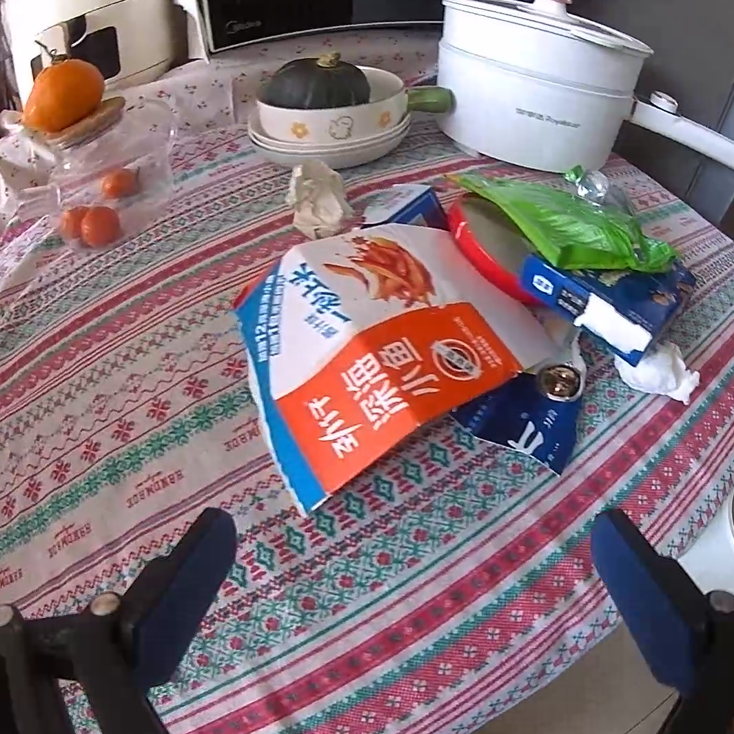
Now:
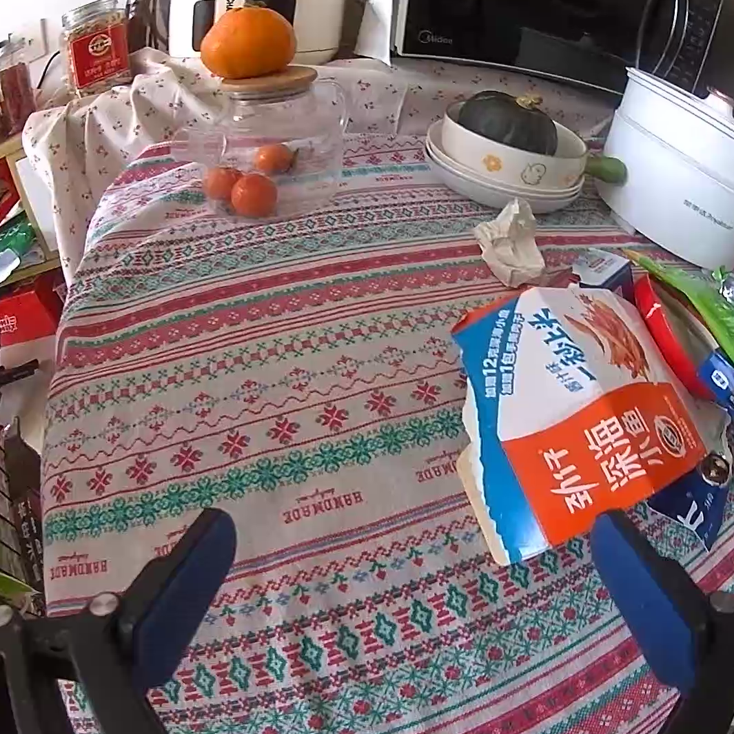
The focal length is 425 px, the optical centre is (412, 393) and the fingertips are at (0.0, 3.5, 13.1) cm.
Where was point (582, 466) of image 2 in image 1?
[344, 410]
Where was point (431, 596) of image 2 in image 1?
[243, 554]
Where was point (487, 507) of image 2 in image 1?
[279, 464]
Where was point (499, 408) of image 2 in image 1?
[270, 369]
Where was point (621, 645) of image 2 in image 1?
[450, 588]
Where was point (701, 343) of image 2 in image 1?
[523, 251]
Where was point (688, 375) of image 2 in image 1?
[511, 287]
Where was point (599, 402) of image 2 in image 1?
[354, 342]
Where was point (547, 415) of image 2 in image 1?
[308, 367]
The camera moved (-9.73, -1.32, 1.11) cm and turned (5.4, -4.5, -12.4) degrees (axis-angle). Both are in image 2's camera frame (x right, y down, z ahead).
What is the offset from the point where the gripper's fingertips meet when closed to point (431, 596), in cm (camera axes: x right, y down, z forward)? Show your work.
Match in image 1: (243, 554)
Lens distortion: too large to triangulate
Depth ~ 18.2 cm
Right of the camera ~ 0.9 cm
Down from the camera ~ 9.5 cm
From the fingertips = (right, down, depth) - fingertips = (0.9, 9.5, 18.2) - (0.0, 3.5, 13.1) = (0.9, 6.0, 5.1) cm
Is that point where the fingertips would close? no
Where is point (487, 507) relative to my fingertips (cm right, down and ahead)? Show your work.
Match in image 1: (279, 464)
Lens distortion: small
Without the rotation = (279, 464) rotated by (-5.4, 4.5, 12.4) degrees = (296, 477)
Shift in x = 296 - 487 = -191 px
Pixels from centre = 296 - 412 = -116 px
Depth = (focal length * move right - pixels from centre * move ahead) / shift = (425 * (-9.73) - (-116) * 1.11) / (-191) = (-4135.25 - (-128.76)) / (-191) = -4006.49 / (-191) = 21.0 cm
Right of the camera ~ 3.9 cm
Down from the camera ~ 5.9 cm
From the fingertips = (right, down, depth) - fingertips = (3.9, 5.9, 21.0) - (0.0, 3.5, 13.1) = (3.9, 2.4, 7.9) cm
Is that point where the fingertips would close? no
